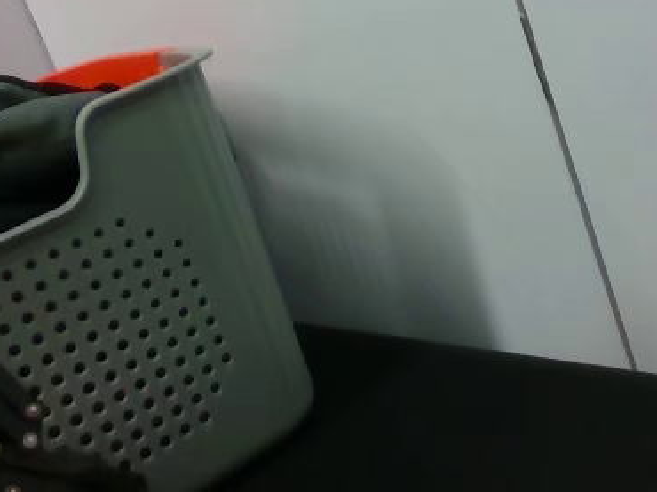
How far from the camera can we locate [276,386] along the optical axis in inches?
21.36

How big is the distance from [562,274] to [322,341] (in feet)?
0.620

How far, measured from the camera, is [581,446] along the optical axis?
47.0 centimetres

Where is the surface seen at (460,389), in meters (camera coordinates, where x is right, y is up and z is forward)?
(0.068, -0.074, 0.552)

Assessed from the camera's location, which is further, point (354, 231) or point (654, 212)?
point (354, 231)

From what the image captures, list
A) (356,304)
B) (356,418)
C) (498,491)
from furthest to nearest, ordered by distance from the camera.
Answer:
(356,304) → (356,418) → (498,491)

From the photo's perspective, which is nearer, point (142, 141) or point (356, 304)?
point (142, 141)

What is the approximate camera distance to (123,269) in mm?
487

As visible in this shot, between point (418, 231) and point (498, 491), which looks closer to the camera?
point (498, 491)

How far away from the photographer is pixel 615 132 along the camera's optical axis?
0.460 meters

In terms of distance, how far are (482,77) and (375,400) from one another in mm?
183

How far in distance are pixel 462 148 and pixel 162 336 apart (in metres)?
0.171

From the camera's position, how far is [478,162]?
530 mm

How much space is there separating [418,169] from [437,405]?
0.123 metres

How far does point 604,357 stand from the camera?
53.2 centimetres

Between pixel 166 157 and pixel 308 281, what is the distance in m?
0.213

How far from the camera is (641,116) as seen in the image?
0.446 meters

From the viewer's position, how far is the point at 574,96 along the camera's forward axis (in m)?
0.467

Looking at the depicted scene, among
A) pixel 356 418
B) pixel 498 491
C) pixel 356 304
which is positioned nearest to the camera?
pixel 498 491

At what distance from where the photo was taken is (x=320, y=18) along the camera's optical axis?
567 mm

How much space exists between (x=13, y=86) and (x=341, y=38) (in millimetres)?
242

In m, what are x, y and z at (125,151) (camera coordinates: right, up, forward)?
(-0.089, 0.042, 0.480)

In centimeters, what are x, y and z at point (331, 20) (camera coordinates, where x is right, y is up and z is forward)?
(0.1, 11.8, 56.0)
